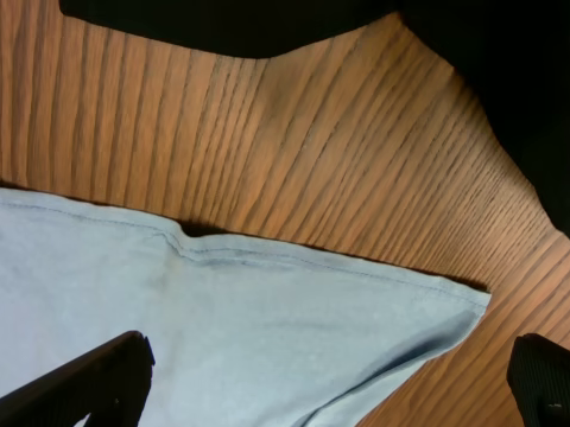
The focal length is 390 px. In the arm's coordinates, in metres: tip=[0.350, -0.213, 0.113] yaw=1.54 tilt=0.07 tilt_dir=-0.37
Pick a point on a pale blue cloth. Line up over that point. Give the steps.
Pale blue cloth: pixel (292, 330)
Spot straight below the gripper: (337, 170)
Error right in the picture ≈ -0.029 m
Error up in the picture ≈ -0.112 m
Picture right, in the arm's axes = (cos(yaw), sin(yaw)) = (cos(1.54), sin(1.54)) = (0.031, 1.000)
Picture up, in the arm's axes = (-sin(yaw), cos(yaw)) = (-1.000, 0.031)
Move = error right × picture right + error up × picture up = -0.029 × (0.031, 1.000) + (-0.112) × (-1.000, 0.031) = (0.111, -0.032) m
Target = tip + move = (0.350, -0.213) + (0.111, -0.032) = (0.461, -0.245) m
Distance to move = √(0.111² + (-0.032)²) = 0.116 m
Lined up to begin with (within 0.02 m)? 0.116 ≥ 0.02, so no
